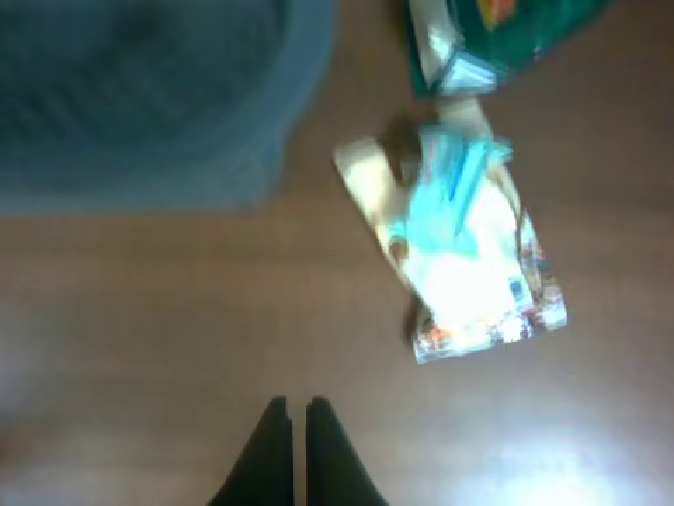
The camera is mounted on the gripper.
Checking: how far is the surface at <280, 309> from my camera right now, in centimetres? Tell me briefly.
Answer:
Around 44.2cm.
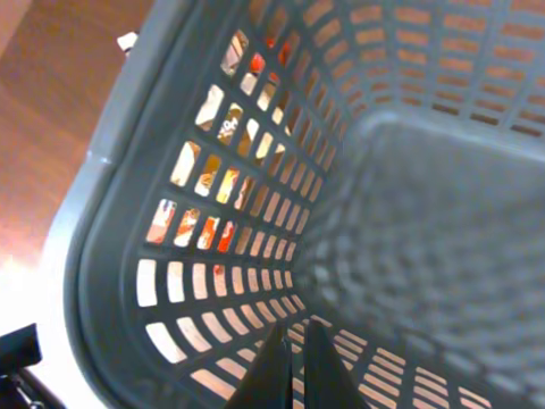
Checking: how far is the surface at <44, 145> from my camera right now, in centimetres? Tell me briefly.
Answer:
Around 60.6cm.
